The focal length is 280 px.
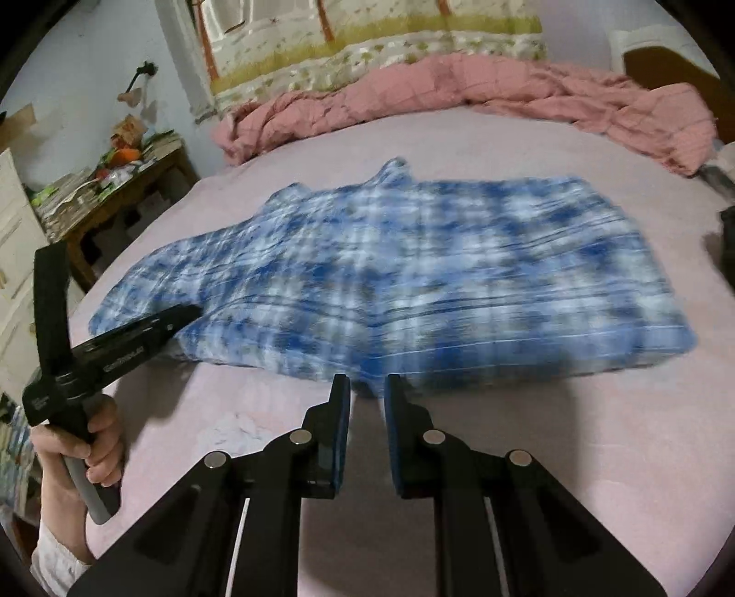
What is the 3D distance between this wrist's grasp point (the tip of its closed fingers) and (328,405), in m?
0.04

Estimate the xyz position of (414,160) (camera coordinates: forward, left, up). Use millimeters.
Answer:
(403, -77, 239)

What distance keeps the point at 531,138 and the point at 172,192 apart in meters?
1.86

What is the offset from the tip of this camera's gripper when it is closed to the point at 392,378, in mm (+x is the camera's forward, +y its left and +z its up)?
(-15, -10, 9)

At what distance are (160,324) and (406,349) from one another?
19.2 cm

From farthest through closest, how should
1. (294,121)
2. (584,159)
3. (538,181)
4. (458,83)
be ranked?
1. (294,121)
2. (458,83)
3. (584,159)
4. (538,181)

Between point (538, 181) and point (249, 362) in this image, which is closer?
point (249, 362)

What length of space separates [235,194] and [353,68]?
2.733ft

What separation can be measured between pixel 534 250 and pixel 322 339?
142mm

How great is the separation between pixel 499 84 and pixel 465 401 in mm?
910

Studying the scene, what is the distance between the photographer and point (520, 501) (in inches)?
1.92

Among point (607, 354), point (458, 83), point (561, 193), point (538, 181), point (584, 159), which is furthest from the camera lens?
point (458, 83)

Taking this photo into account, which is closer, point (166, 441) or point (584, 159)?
point (166, 441)

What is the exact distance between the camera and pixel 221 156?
1.30 metres

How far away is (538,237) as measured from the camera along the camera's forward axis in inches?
6.28

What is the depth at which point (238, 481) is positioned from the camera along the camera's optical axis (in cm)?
6.3

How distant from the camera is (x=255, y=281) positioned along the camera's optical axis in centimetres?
19.9

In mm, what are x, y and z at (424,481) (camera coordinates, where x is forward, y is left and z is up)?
(63, -15, -45)

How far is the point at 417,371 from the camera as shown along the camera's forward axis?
0.432 feet

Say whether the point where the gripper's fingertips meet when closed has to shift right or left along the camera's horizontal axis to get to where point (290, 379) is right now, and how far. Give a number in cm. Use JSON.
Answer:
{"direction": "left", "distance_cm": 4.8}

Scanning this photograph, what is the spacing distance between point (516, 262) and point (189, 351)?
0.797 ft

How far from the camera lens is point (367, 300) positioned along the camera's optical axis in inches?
6.58

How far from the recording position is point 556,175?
0.28 meters

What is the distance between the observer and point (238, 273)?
0.22 metres

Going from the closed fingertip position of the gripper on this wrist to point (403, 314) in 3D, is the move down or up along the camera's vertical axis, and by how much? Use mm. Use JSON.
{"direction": "up", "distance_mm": 34}

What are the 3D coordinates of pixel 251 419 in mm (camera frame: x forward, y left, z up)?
(151, 69, -66)
